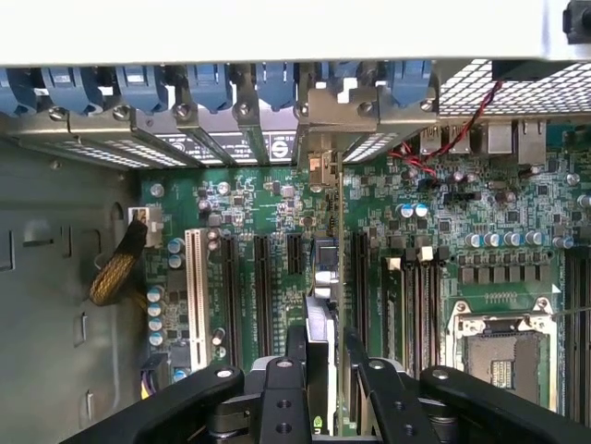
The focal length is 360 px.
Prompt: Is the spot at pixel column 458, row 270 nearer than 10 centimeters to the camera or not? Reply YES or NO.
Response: NO

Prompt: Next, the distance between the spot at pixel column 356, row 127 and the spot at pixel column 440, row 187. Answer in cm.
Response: Between the spot at pixel column 356, row 127 and the spot at pixel column 440, row 187, the distance is 11.6 centimeters.

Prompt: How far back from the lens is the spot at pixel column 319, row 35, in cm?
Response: The estimated depth of the spot at pixel column 319, row 35 from the camera is 7.8 centimeters.

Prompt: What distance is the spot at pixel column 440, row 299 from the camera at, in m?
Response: Measured from the camera, the spot at pixel column 440, row 299 is 0.237 meters away.

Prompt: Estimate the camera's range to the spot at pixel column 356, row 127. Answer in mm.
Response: Along the camera's viewing axis, the spot at pixel column 356, row 127 is 123 millimeters out.

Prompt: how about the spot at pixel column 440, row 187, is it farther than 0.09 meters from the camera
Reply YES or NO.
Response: YES

